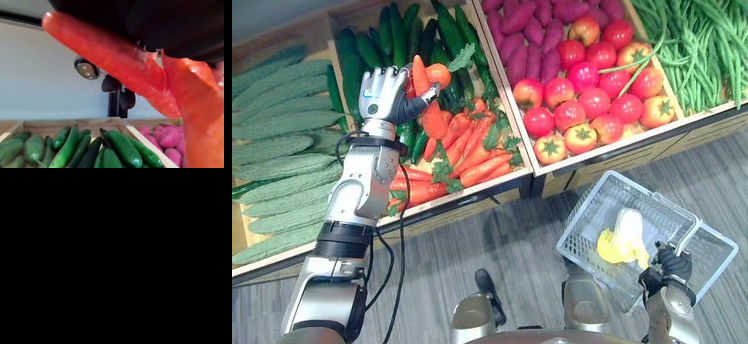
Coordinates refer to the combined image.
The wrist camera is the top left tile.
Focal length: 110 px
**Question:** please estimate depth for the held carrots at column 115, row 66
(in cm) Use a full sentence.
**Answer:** The held carrots at column 115, row 66 sits 7.2 centimeters from the camera.

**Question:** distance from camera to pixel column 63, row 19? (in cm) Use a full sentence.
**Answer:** Pixel column 63, row 19 appears at a camera distance of 6.1 centimeters.

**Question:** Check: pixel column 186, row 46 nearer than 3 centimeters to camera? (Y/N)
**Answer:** N.

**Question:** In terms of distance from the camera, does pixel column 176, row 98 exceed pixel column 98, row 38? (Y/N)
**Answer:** Y.

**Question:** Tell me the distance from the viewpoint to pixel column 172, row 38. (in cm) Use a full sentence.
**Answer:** The camera is separated from pixel column 172, row 38 by 5.3 centimeters.

